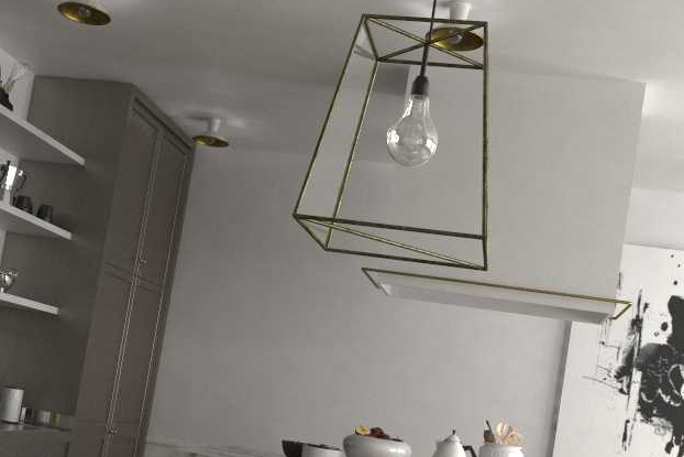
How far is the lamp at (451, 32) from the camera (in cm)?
328.8
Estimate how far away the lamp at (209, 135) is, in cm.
521.7
